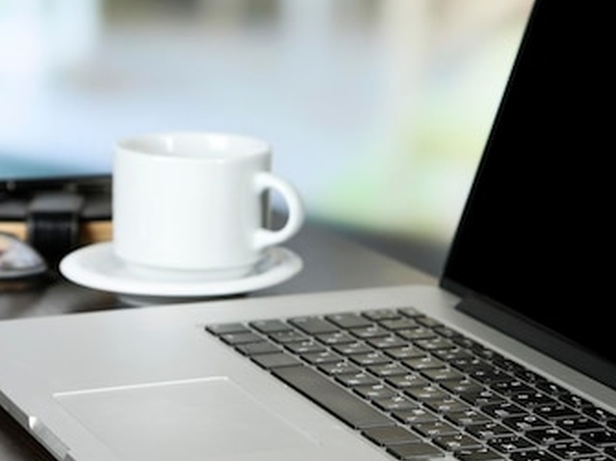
Input: Hey, which is nearer the camera, the white ceramic coffee cup or the keyboard key at (331, 397)? Answer in JSON.
Output: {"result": "keyboard key"}
Input: Can you estimate how wide the white ceramic coffee cup actually is in m? Answer in JSON.
Output: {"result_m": 0.07}
Input: Measure the white saucer for me, longest side. Report lengths in m. Answer in JSON.
Output: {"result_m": 0.12}
Input: In this picture, how far from the camera is the eyeglass lens at (0, 252) in m? Answer in JSON.
Output: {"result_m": 1.31}
